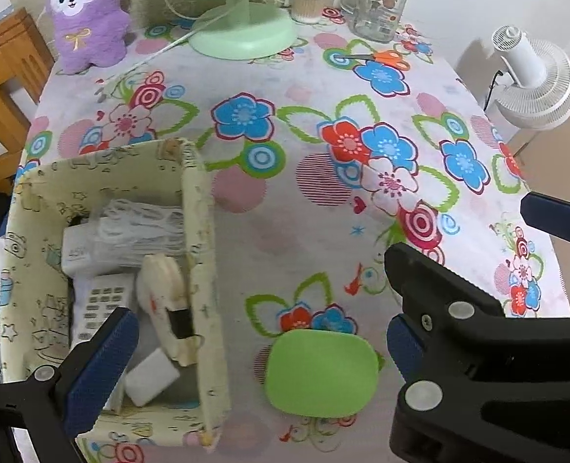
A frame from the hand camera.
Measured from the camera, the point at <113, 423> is 13.3 cm away.
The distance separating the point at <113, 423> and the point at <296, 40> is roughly 51.6 cm.
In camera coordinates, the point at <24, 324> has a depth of 14.8 cm.
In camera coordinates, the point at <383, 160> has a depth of 32.4 cm.
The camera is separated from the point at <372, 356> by 22.9 cm.
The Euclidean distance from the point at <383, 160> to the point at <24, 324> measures 38.0 cm.
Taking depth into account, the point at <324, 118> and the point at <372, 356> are 26.7 cm apart.
